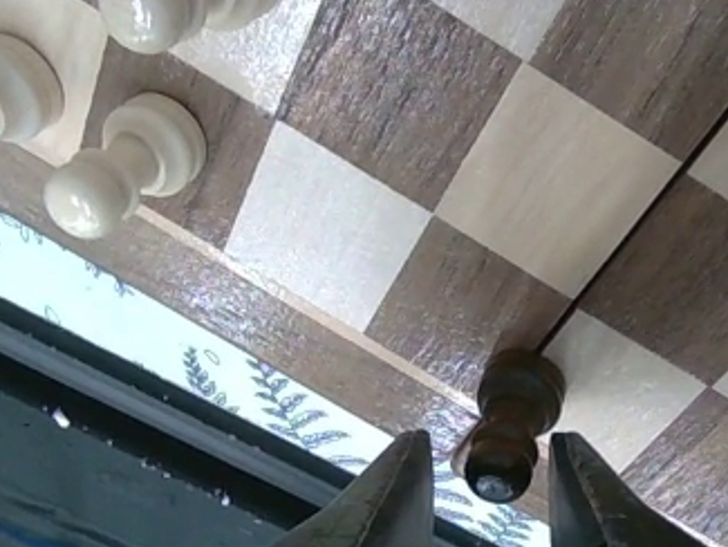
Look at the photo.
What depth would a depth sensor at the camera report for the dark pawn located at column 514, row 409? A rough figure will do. Approx. 148 millimetres
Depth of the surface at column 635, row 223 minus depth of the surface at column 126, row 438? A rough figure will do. Approx. -115 millimetres
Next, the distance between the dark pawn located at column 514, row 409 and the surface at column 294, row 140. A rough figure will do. Approx. 58 millimetres
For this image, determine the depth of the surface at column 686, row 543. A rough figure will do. Approx. 89 millimetres
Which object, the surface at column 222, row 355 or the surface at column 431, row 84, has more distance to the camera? The surface at column 222, row 355
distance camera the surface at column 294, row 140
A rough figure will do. Approx. 150 millimetres
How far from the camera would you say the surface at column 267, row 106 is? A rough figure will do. Approx. 148 millimetres
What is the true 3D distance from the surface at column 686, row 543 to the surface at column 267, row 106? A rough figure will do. Approx. 95 millimetres
